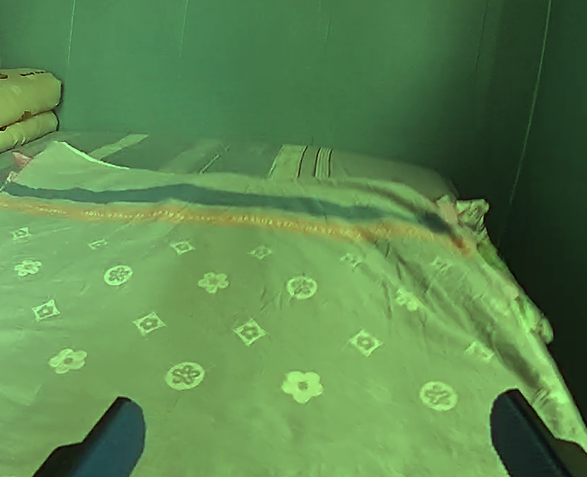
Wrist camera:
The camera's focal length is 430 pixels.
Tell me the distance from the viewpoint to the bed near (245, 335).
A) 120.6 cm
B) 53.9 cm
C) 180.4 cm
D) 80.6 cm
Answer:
B
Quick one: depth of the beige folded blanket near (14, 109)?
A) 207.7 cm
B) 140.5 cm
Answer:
B
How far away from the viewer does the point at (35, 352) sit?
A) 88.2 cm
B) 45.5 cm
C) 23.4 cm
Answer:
B
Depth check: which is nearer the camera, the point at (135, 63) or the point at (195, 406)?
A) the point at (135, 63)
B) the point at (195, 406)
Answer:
B
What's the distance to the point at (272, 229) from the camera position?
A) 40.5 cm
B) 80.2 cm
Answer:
B
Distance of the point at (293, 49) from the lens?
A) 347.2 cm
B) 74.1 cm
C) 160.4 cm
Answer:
C
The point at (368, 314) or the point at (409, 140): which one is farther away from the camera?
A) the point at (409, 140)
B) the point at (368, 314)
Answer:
A
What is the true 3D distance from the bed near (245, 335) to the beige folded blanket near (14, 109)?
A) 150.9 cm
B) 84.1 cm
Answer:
A
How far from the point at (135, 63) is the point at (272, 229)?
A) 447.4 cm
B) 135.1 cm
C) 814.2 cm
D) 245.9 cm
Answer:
B
